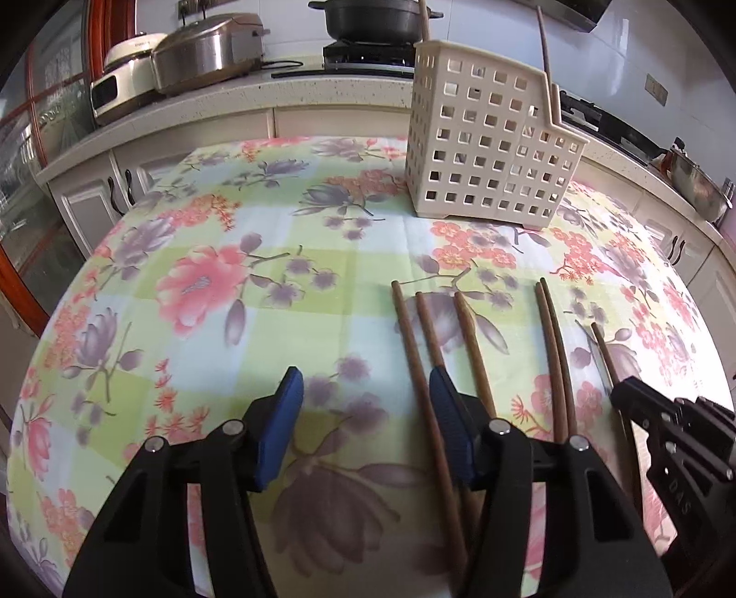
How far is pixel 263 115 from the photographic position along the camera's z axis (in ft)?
1.11

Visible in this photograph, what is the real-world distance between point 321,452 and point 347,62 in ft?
2.05

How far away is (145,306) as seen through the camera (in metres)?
0.16

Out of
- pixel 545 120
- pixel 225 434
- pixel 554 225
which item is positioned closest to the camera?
pixel 225 434

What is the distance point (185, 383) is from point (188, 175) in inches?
11.84

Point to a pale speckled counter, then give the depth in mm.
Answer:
(294,87), 292 mm

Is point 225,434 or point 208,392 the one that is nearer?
point 225,434

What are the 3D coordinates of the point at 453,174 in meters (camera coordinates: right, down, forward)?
(0.068, -0.100, 0.199)

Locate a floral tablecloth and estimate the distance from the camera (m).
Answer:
(221, 285), 0.172 m

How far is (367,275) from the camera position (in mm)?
184

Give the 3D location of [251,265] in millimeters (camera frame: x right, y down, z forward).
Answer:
(-81, -26, 186)

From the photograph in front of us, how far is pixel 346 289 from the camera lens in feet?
0.57

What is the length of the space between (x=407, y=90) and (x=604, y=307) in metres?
0.34

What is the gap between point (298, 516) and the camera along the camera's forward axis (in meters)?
0.09

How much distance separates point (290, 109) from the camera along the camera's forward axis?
0.33 metres

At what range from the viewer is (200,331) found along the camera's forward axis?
149mm

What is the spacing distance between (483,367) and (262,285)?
14.1 centimetres

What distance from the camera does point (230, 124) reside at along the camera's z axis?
1.126 ft

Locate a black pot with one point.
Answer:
[368,20]
